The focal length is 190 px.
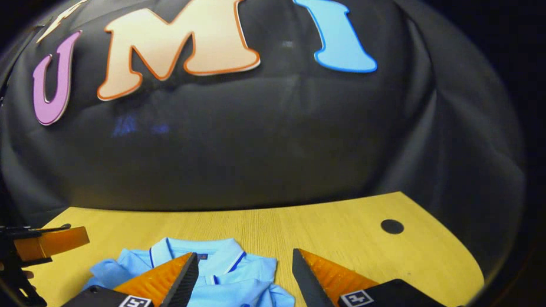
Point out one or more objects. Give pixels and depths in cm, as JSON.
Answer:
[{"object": "table", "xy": [339, 224], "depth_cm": 33.7}]

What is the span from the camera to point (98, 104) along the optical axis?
26.3cm

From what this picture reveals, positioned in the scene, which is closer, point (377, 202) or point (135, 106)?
point (135, 106)

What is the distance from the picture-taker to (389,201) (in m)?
0.408

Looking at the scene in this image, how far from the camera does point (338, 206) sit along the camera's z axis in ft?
1.317

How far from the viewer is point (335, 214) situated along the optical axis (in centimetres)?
37.1

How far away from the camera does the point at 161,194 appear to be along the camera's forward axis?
14.12 inches

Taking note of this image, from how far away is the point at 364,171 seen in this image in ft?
1.481

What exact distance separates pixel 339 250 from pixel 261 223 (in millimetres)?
165

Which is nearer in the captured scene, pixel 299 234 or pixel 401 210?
pixel 299 234

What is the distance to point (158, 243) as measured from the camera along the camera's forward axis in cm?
25.2

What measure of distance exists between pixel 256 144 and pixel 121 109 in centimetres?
30.1

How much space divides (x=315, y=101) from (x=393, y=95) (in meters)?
0.258

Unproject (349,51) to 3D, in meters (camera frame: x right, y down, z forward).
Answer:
(0.197, -0.286, 0.368)

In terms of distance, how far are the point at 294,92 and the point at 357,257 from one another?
362mm

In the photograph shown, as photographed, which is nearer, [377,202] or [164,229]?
[164,229]

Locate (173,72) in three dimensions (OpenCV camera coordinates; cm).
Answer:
(-18.2, -18.8, 29.9)

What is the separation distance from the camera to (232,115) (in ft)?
1.145
